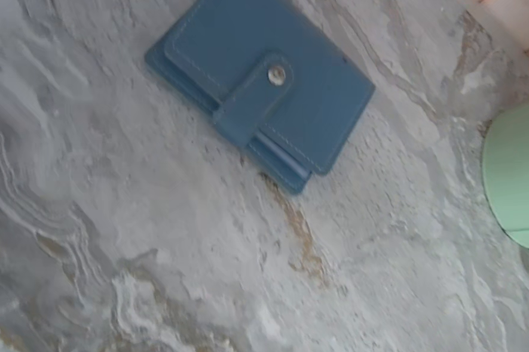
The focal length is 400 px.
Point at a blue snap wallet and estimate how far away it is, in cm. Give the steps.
Position in the image: (245, 56)
Opposite edges: (191, 7), (341, 147)
Apparent size = √((341 - 191)² + (147 - 7)²) = 205 px
Actual size ≈ 10.1 cm
Distance from the camera = focal length · actual size / apparent size = 400 · 10.1 / 205 = 19.7 cm
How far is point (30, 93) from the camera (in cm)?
17.6
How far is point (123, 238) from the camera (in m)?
0.185
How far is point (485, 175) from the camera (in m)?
0.289
